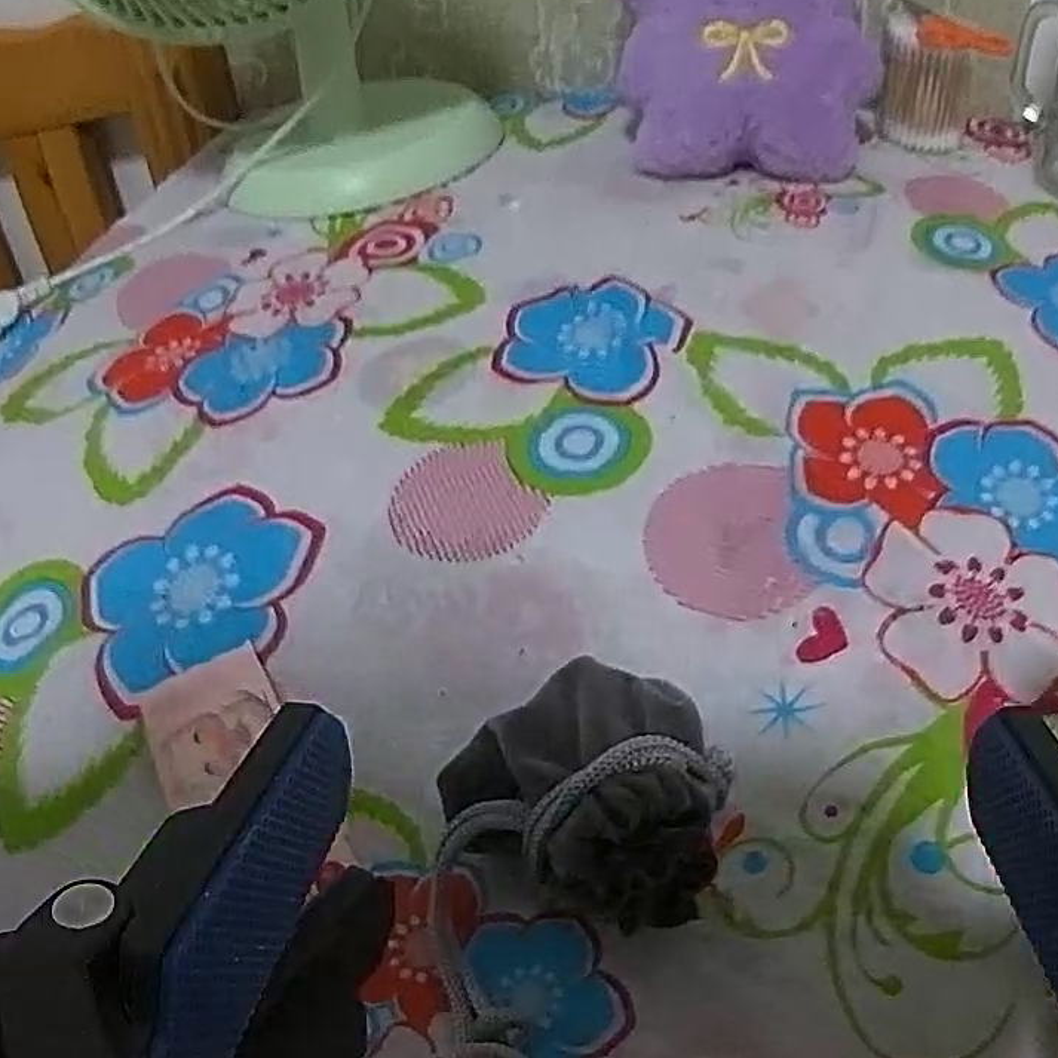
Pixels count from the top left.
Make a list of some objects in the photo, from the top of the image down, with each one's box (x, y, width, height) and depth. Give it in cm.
pink card packet: [138, 647, 142, 162]; 21.7 cm
gray drawstring pouch: [438, 656, 294, 276]; 17.8 cm

